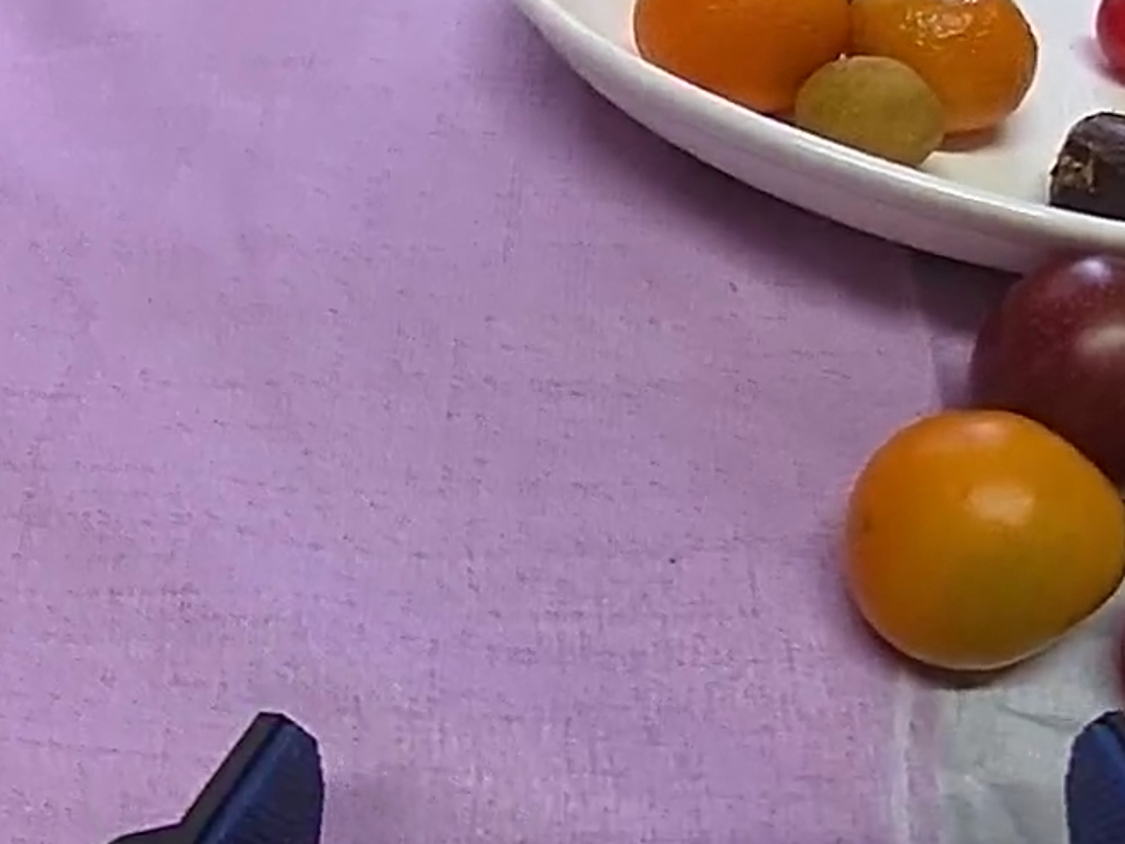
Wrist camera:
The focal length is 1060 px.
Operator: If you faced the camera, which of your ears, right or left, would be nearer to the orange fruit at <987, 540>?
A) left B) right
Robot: A
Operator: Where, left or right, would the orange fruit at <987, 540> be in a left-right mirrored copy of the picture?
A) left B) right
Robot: A
